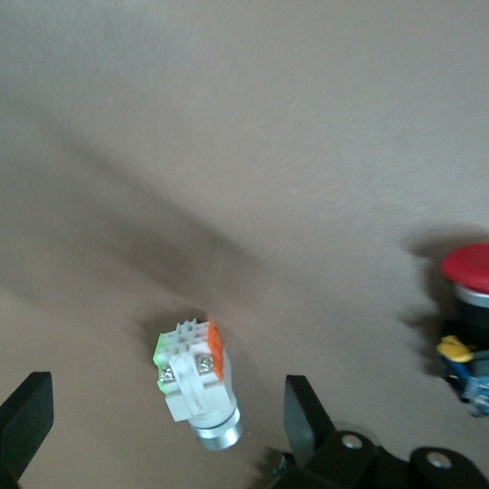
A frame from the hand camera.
Operator question: how far should I jog the arm left/right and up/down to center on the red button seen at (486, 311), in mm? Just the number. Positive means left and down.
[-139, -34]
Q: lateral offset of the white button seen at (197, 382) from the end effector's fingertips. Give it in mm. Just the number. Use signs: + is left.
-11
How far forward of the tool tip is the red button seen at (486, 311), along the tool axis, in mm? Just the number.
11
How far ahead, along the approach direction, is the white button seen at (197, 382) from the gripper fingers, in mm? Just the number.
21
